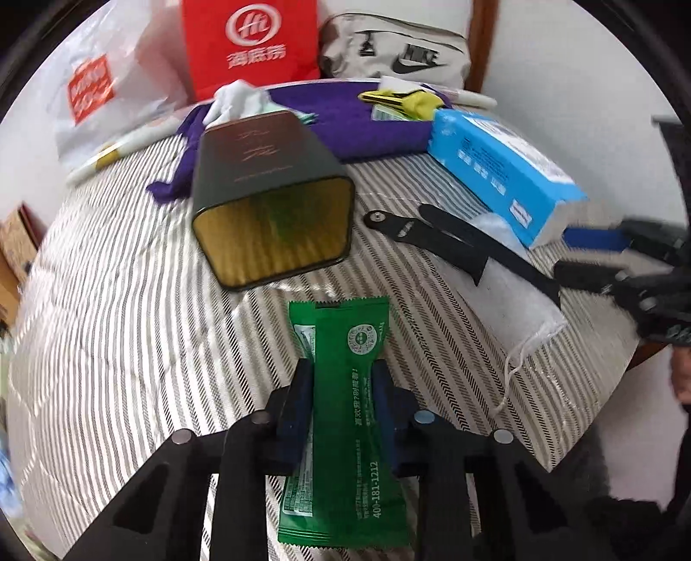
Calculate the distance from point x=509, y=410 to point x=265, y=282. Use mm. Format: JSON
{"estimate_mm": 159}
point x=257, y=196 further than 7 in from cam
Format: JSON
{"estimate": false}
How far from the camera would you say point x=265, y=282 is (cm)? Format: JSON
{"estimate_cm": 15.3}
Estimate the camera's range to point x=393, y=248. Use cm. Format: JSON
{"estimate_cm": 17.1}
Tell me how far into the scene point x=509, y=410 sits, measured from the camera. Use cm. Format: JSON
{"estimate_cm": 11.5}
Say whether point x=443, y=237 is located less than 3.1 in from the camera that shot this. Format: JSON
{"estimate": false}
